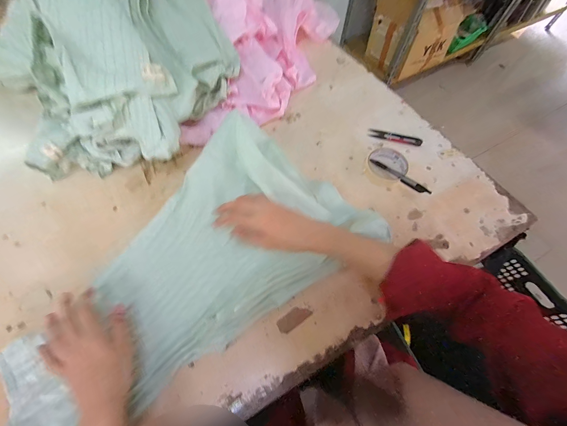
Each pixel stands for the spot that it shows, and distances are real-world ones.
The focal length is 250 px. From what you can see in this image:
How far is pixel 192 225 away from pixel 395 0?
1.608 metres

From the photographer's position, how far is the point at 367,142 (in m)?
0.568

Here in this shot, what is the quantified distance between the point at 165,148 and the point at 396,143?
47.5 cm

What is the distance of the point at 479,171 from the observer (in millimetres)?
524

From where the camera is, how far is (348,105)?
60.8 centimetres

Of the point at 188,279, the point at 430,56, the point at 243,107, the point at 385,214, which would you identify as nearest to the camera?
the point at 188,279

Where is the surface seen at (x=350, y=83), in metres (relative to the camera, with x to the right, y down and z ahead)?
(0.169, -0.329, 0.632)

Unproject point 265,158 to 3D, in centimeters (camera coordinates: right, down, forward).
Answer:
(-3.0, -9.0, 40.8)

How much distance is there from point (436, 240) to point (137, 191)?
0.577 metres

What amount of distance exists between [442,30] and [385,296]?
170.5 centimetres

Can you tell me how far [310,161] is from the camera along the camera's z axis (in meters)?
0.532

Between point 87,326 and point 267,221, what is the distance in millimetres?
278

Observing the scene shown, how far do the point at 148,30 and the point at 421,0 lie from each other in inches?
54.10

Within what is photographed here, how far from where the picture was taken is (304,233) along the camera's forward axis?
35.6cm

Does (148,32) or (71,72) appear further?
(148,32)

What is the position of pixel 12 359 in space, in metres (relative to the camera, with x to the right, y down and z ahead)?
(-0.358, 0.194, 0.329)

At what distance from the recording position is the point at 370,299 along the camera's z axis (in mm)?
408

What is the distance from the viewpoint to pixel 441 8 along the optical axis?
133.5 cm

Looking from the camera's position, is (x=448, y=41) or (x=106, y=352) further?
(x=448, y=41)

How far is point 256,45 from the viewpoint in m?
0.589

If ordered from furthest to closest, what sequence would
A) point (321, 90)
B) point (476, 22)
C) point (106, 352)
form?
point (476, 22), point (321, 90), point (106, 352)

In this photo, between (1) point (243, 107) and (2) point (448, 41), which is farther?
(2) point (448, 41)

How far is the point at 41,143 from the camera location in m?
0.445
